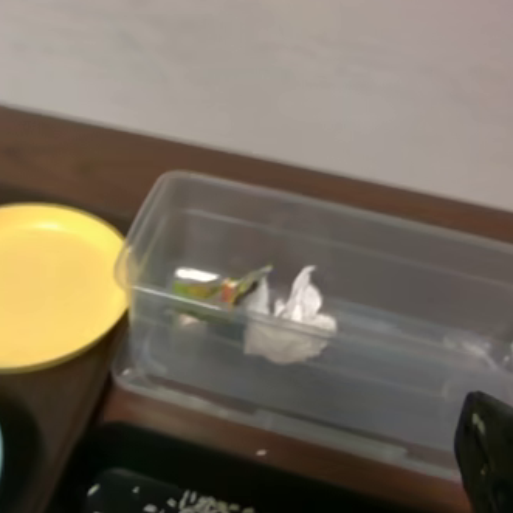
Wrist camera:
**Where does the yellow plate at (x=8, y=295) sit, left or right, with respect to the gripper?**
Left.

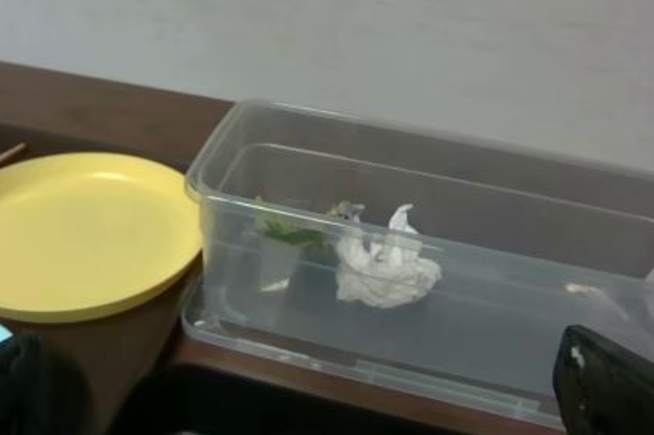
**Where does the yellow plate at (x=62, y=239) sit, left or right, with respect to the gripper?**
Left.

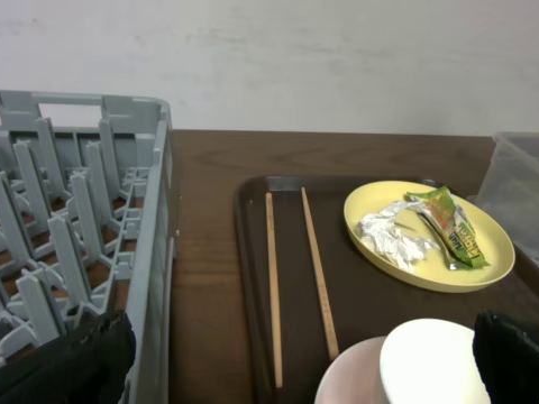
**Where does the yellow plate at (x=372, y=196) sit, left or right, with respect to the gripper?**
Right.

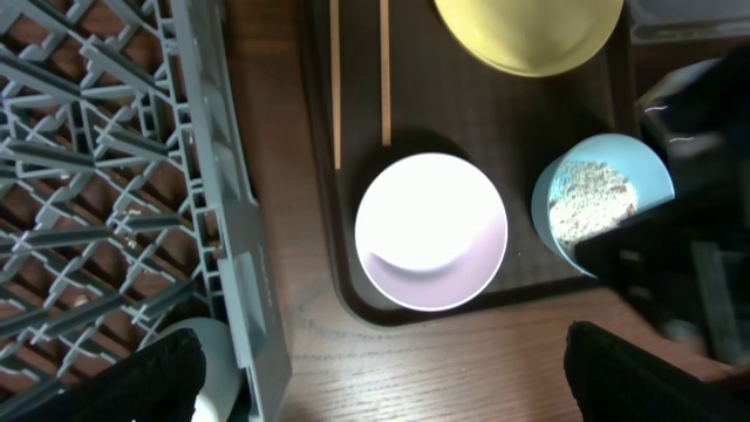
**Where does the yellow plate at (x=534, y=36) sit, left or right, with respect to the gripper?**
Right.

